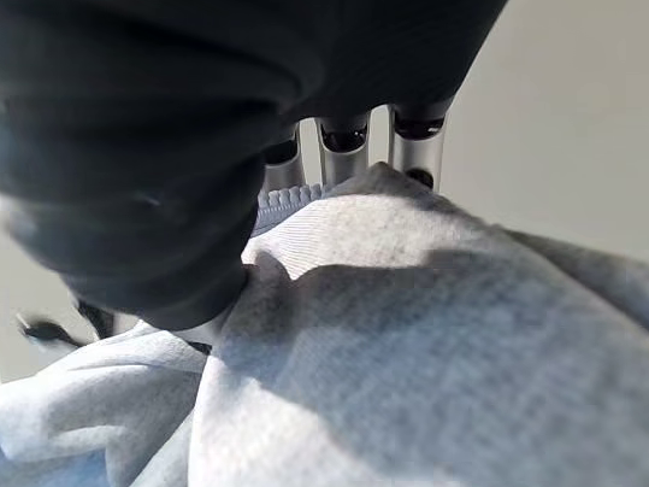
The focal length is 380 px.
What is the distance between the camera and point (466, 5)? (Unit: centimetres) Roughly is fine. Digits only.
7
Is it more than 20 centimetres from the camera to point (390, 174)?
no
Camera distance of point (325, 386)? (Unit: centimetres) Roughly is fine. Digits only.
8
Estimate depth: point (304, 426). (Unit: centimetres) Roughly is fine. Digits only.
8
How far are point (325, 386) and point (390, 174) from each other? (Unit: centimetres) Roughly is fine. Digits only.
6
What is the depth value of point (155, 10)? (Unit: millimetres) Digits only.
45
